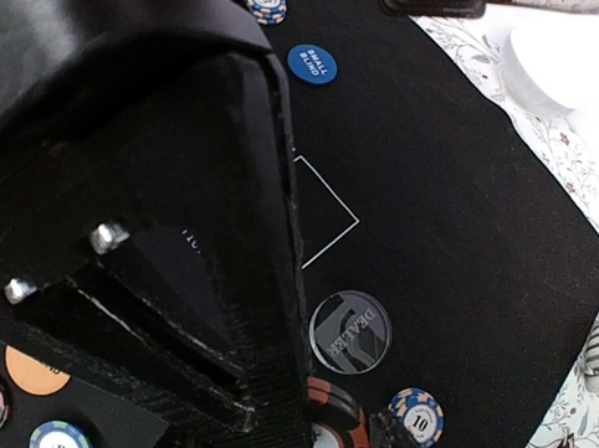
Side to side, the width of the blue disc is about 49 mm.
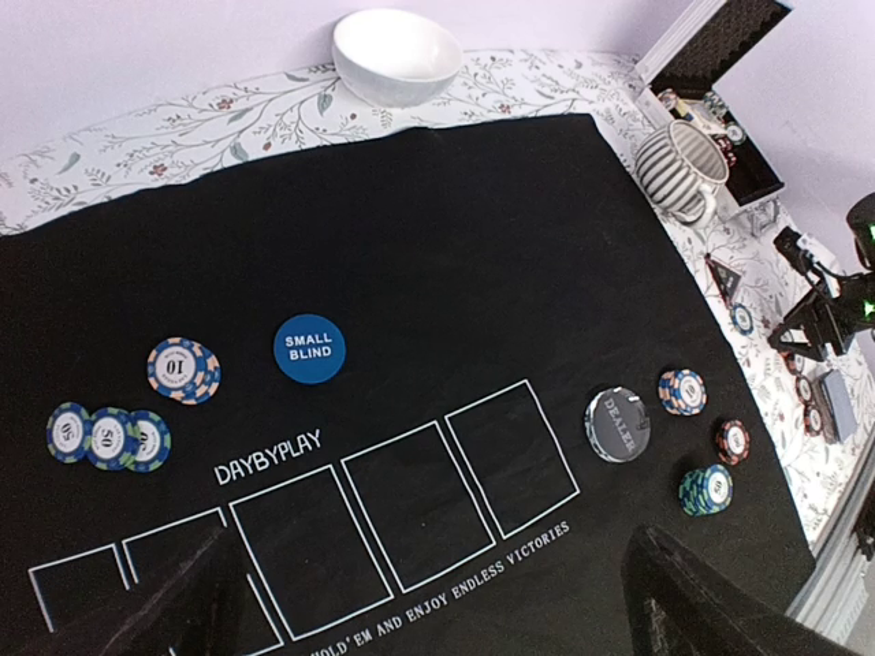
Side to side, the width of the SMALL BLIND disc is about 49 mm.
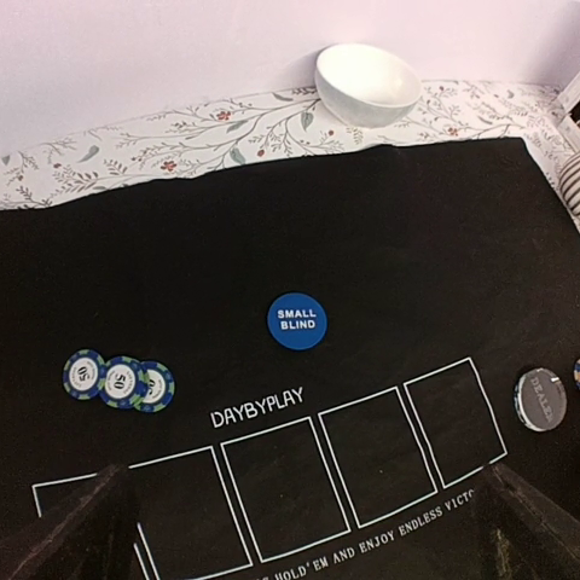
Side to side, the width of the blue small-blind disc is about 48 mm.
